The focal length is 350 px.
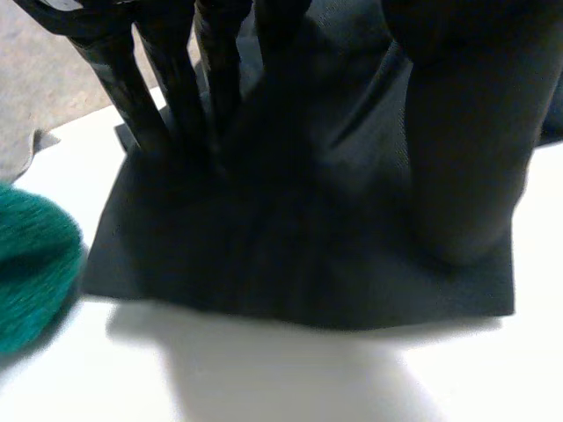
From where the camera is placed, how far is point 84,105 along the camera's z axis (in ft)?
2.00

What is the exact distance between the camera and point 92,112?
2.025 feet

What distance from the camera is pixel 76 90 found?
1.953 feet

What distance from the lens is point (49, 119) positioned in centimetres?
59.1

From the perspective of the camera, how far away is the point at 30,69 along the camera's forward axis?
55.3 centimetres

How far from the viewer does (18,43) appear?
0.54m

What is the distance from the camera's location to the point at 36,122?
1.915 feet

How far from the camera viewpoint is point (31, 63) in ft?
1.81
